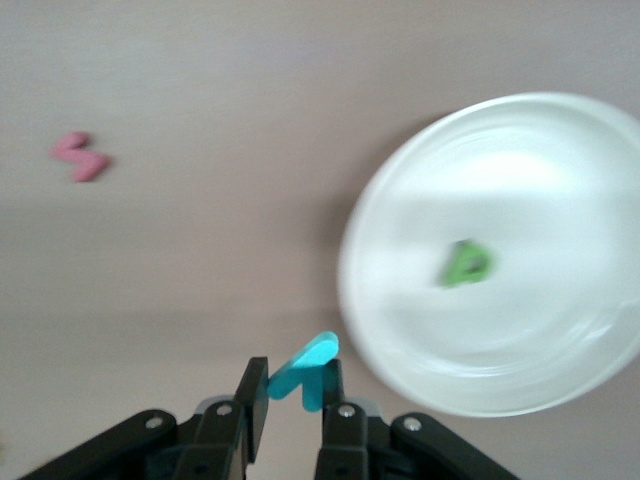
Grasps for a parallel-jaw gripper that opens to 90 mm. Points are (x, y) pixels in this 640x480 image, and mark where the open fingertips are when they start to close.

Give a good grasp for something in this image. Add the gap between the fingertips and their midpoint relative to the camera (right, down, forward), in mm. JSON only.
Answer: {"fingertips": [[50, 176], [115, 133]], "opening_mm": 50, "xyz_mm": [-143, -51, 229]}

